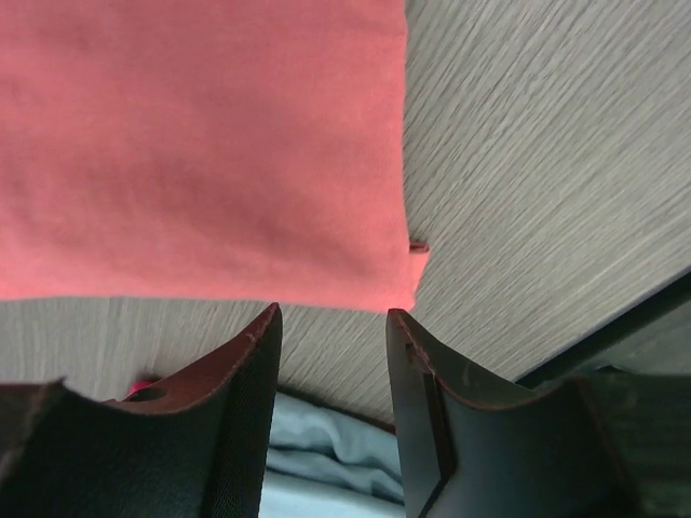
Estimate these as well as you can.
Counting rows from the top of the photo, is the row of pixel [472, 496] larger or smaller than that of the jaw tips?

larger

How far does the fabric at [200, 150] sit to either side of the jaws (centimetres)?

left by 4.9

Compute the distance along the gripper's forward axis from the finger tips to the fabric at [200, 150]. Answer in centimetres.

4.7

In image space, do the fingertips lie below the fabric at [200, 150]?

yes

